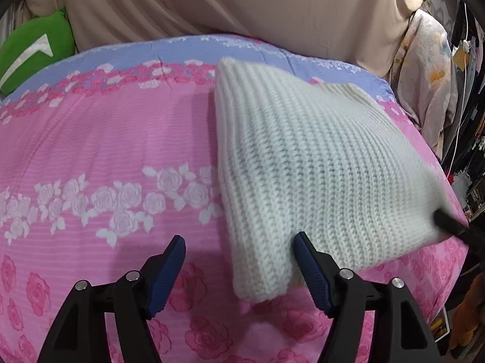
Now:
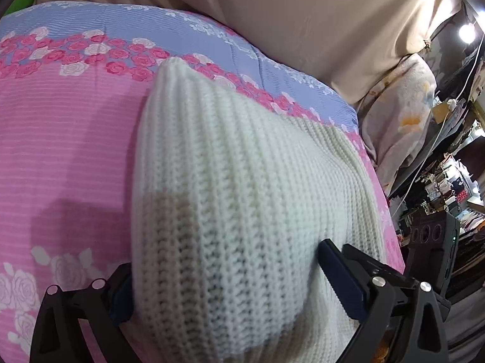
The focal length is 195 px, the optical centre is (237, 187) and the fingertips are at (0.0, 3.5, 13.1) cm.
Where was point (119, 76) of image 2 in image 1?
[186, 84]
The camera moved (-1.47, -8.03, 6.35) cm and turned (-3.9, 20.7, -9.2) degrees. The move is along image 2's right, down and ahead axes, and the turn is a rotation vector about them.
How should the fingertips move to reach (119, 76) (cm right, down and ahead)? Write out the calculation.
In image 1: (186, 84)
Lens distortion: too large to triangulate
Depth by eye ≈ 15.8 cm
Right of the camera ≈ -12.9 cm
Down from the camera ≈ -12.1 cm
Offset = (right, down, depth) - fingertips = (-12.9, -12.1, 15.8) - (0.0, 3.5, 13.1) = (-12.9, -15.6, 2.7) cm
Is that point where the fingertips would close? no
